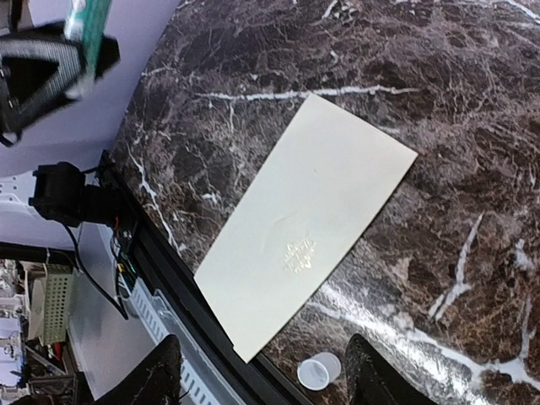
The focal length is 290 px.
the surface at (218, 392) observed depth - 25 centimeters.
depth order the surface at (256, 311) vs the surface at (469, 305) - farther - The surface at (256, 311).
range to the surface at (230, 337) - 25 centimeters.
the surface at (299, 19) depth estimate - 26 centimeters.
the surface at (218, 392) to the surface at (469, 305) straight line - 24 centimeters.
